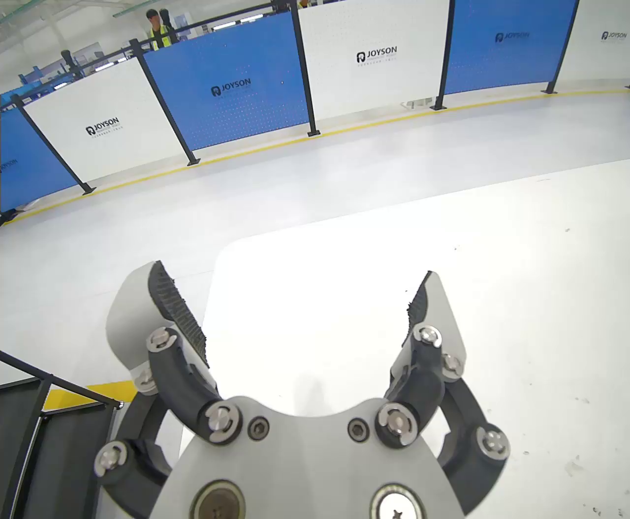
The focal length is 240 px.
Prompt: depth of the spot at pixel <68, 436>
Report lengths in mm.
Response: 894 millimeters

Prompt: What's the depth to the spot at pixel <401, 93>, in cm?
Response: 253.4 centimeters

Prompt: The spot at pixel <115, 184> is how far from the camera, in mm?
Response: 2689 millimeters

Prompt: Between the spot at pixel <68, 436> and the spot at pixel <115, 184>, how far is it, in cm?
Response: 277.5 centimeters

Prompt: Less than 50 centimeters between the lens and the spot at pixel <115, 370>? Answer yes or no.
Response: No

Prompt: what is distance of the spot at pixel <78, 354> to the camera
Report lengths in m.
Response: 1.155 meters

